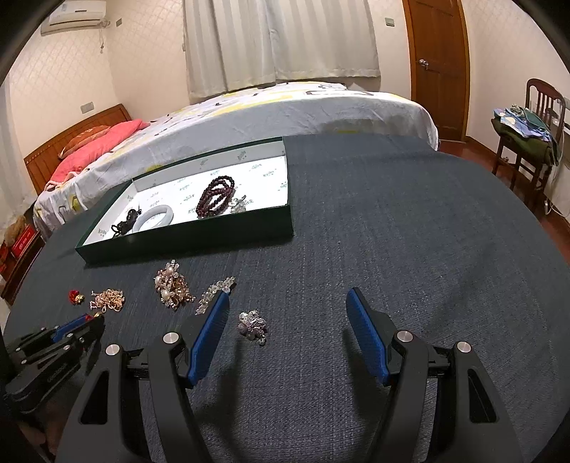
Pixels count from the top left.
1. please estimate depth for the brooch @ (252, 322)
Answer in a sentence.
That's 14 cm.
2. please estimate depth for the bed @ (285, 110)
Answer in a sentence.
That's 48 cm.
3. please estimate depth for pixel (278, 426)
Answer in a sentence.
That's 9 cm.
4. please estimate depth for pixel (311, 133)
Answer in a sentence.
That's 50 cm.
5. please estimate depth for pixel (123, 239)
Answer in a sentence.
That's 20 cm.
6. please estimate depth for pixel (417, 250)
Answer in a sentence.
That's 17 cm.
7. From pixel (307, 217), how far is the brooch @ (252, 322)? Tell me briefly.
roughly 13 cm
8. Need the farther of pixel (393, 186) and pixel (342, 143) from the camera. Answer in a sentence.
The more distant is pixel (342, 143).
